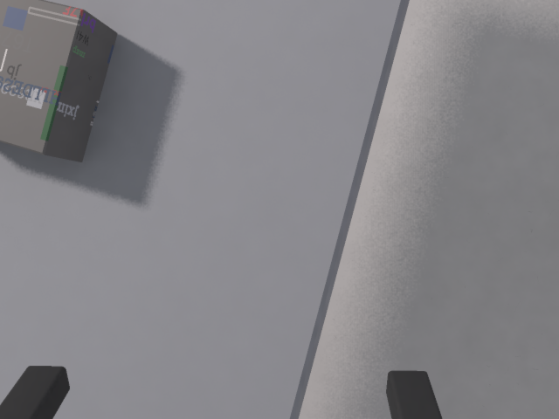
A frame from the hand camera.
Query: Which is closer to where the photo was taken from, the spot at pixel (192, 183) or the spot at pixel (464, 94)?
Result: the spot at pixel (192, 183)
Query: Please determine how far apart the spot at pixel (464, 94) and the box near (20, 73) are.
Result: 99.5 centimeters
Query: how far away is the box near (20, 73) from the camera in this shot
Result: 24.3 centimeters
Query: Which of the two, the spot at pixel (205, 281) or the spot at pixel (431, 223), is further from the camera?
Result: the spot at pixel (431, 223)
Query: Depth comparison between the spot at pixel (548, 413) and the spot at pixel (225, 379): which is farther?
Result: the spot at pixel (548, 413)
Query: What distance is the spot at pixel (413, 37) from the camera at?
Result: 110.5 centimeters
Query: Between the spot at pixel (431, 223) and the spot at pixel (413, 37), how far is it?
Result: 39.9 centimeters
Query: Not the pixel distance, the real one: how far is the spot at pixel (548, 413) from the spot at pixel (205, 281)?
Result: 103.6 centimeters
